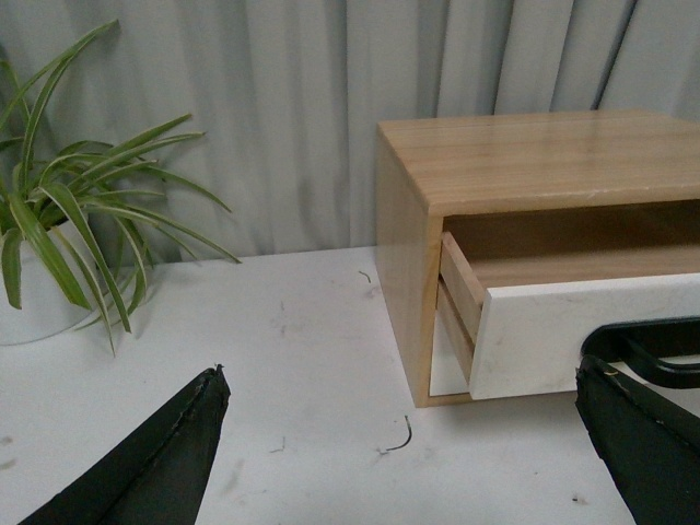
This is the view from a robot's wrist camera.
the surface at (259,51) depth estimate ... 20.7in
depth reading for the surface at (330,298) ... 22.8in
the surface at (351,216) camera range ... 25.6in
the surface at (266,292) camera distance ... 23.5in
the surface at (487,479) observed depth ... 13.8in
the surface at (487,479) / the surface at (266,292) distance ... 14.2in
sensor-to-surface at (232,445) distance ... 15.3in
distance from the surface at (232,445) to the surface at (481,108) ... 20.1in
